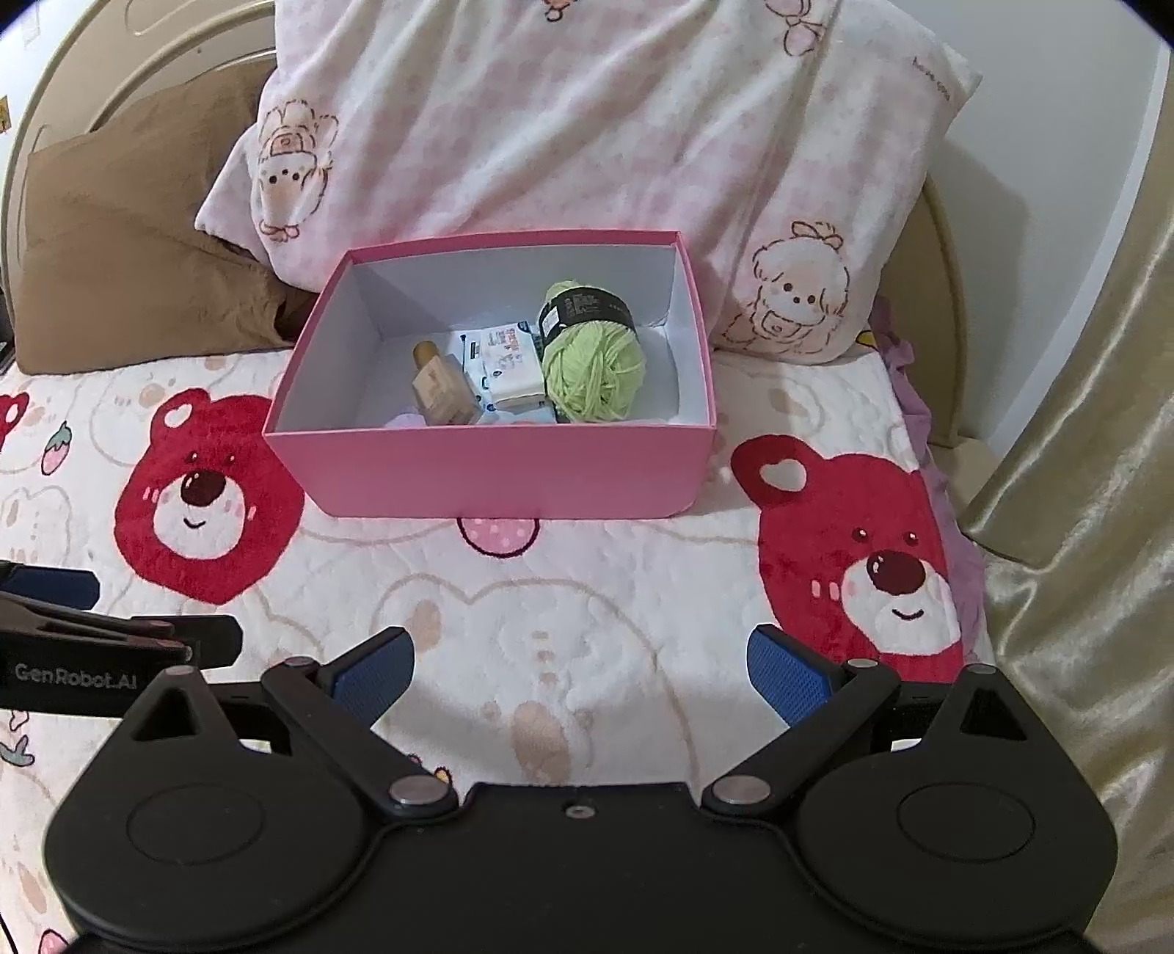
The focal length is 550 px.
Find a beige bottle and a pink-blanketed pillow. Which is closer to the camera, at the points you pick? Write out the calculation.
Beige bottle: at (446, 398), depth ≈ 39.0 cm
Pink-blanketed pillow: at (772, 130), depth ≈ 33.5 cm
Comparison: 33.5 < 39.0
Answer: pink-blanketed pillow
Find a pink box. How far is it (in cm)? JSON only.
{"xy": [389, 296], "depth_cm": 44.6}
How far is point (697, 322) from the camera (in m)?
0.35
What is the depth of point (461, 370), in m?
0.46
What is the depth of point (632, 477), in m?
0.34
